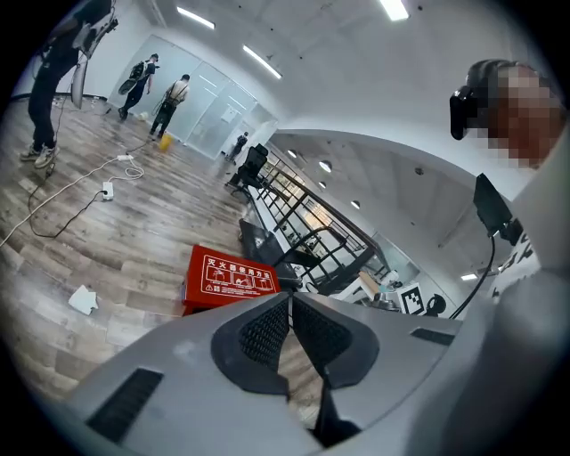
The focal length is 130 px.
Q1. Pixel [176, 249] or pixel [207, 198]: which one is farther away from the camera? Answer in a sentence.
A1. Between pixel [176, 249] and pixel [207, 198], the one lying at greater depth is pixel [207, 198].

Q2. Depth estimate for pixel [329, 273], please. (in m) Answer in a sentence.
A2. Pixel [329, 273] is at a depth of 1.40m.

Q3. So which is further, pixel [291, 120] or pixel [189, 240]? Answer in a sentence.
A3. Seen from the camera, of pixel [291, 120] and pixel [189, 240] the further one is pixel [291, 120].

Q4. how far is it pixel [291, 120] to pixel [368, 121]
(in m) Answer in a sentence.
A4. The segment joining pixel [291, 120] and pixel [368, 121] has a length of 2.91m.

